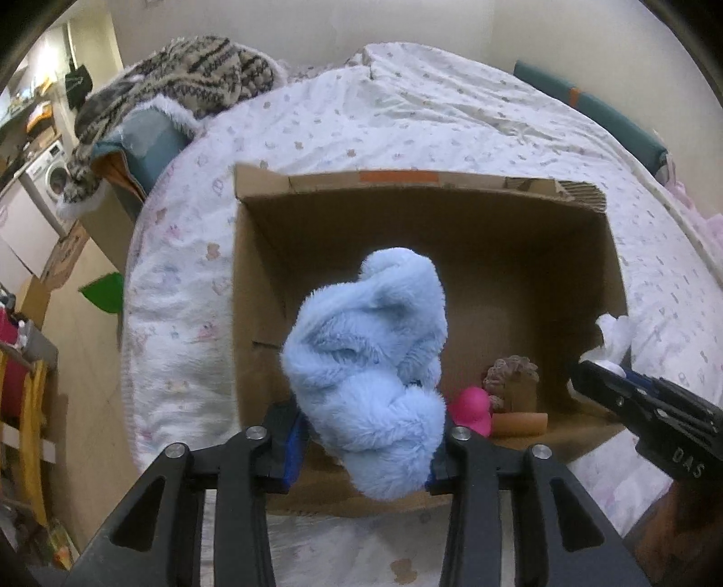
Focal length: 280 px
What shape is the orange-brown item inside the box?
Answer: A cylinder
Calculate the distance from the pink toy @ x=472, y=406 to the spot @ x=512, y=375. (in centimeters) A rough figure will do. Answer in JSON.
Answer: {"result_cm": 6}
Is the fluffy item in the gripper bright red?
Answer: No, the fluffy item in the gripper is light blue.
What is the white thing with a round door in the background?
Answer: A washing machine
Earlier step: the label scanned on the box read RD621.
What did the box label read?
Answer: The box label read RD621.
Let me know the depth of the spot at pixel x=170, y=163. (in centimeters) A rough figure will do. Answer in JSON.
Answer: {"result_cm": 36}
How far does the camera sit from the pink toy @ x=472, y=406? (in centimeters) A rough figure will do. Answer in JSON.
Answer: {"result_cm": 19}
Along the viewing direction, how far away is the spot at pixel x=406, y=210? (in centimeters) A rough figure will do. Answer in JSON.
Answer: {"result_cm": 17}
